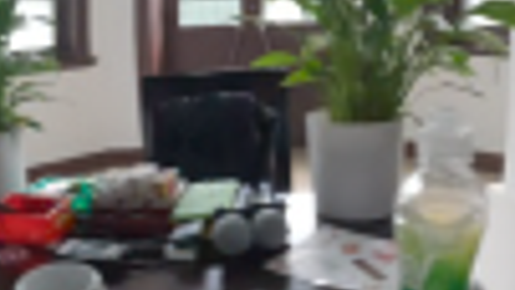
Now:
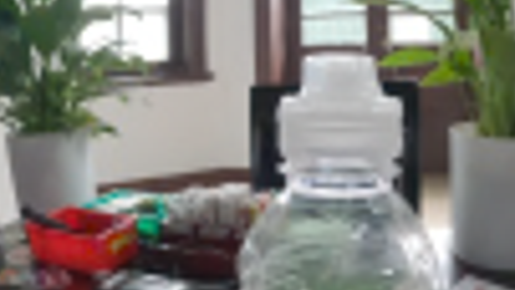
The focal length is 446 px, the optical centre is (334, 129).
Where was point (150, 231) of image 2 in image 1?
[83, 207]
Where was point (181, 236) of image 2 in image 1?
[108, 209]
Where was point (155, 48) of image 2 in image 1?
[42, 34]
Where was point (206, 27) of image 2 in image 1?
[89, 13]
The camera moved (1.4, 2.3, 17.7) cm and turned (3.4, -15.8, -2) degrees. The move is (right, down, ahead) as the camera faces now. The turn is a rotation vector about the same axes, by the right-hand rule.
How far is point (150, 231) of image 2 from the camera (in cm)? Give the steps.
Same point in image 1: (83, 207)
Lens distortion: too large to triangulate
Depth ≈ 53.7 cm
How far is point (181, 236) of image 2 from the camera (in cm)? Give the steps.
Same point in image 1: (108, 209)
Lens distortion: too large to triangulate
Depth ≈ 53.3 cm
